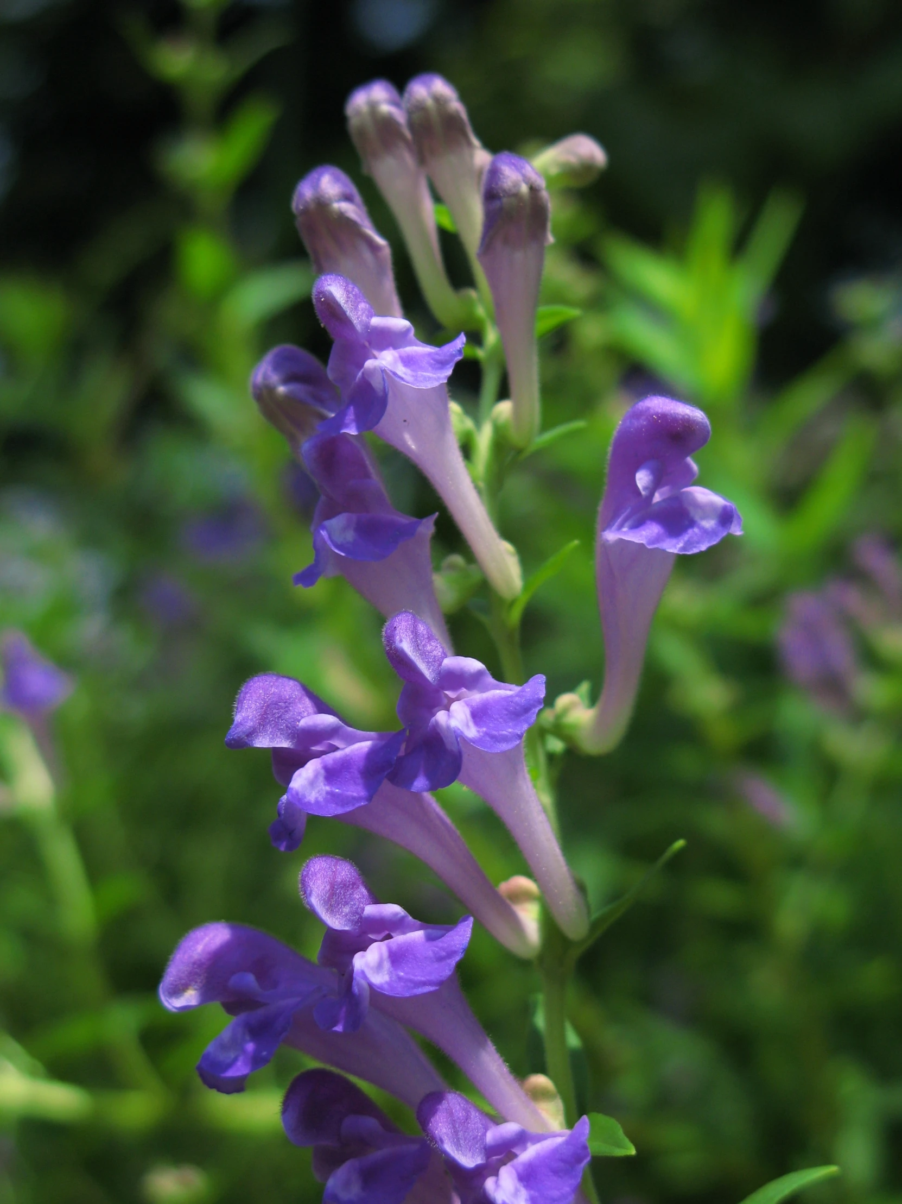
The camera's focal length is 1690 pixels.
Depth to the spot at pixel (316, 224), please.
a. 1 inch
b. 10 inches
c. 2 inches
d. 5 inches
d
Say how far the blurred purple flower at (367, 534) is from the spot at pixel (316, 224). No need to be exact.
1 inch
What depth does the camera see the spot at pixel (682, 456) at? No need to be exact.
4 inches
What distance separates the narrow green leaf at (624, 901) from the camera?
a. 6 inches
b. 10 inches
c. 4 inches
c
